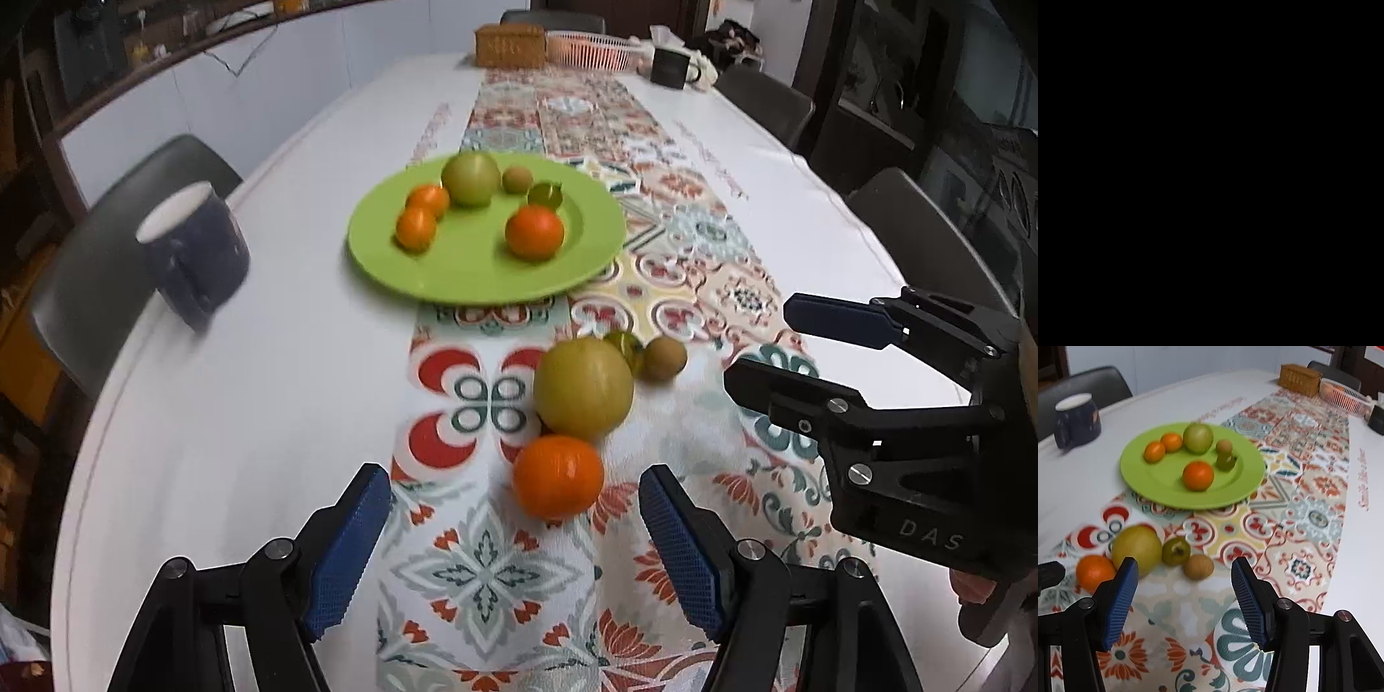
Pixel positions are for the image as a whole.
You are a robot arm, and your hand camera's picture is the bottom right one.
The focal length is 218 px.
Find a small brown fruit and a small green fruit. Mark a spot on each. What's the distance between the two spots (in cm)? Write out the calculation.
Small brown fruit: pixel (1199, 567), depth ≈ 19.8 cm
Small green fruit: pixel (1176, 550), depth ≈ 20.7 cm
Offset across the image ≈ 2.6 cm
Depth offset = 20.7 - 19.8 = 0.9 cm
Straight-line distance = √(offset across the image² + depth offset²) = √(2.6² + 0.9²) = 2.8 cm
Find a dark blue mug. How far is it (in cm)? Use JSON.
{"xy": [1077, 419], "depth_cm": 34.3}
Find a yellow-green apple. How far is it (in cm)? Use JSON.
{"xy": [1136, 548], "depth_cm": 18.8}
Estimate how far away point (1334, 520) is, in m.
0.26
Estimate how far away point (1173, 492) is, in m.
0.28
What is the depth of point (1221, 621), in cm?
17.9
